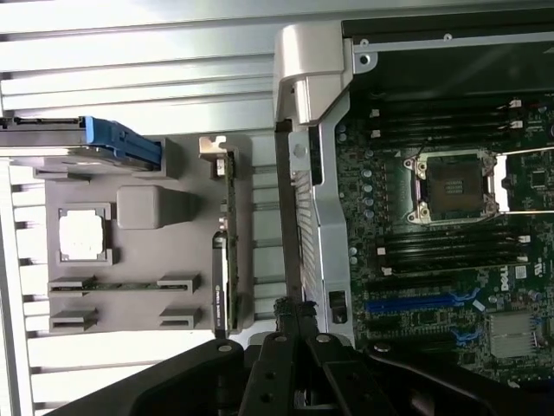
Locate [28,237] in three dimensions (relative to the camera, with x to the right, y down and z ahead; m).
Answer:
(-0.270, 0.028, 0.368)

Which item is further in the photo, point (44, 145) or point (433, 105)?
point (433, 105)

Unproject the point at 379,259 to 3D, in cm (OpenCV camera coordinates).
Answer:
(10.2, 4.7, 33.7)

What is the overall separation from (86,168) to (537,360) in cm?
49.1

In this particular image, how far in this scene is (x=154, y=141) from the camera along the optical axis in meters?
0.318

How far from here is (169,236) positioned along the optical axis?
36.3cm

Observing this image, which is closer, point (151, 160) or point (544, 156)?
point (151, 160)

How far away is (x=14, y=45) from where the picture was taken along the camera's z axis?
0.363m

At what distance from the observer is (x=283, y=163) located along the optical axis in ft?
1.148

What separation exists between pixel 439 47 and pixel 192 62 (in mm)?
256

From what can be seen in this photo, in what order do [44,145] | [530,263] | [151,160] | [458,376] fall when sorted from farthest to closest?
[530,263], [151,160], [44,145], [458,376]

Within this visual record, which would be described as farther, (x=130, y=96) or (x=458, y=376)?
(x=130, y=96)

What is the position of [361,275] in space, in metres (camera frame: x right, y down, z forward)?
(0.088, 0.065, 0.353)

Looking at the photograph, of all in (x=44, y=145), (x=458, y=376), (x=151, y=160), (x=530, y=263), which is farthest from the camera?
(x=530, y=263)

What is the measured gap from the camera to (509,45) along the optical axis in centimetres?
20.7

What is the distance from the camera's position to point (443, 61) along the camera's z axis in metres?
0.233

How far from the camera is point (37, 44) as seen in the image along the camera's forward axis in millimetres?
362

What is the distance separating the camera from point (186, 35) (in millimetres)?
363

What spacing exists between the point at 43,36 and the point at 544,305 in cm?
60.8

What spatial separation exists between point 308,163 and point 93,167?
19.1 cm

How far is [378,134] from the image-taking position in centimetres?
33.1

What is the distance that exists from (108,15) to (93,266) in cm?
26.9

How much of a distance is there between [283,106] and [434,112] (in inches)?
6.97
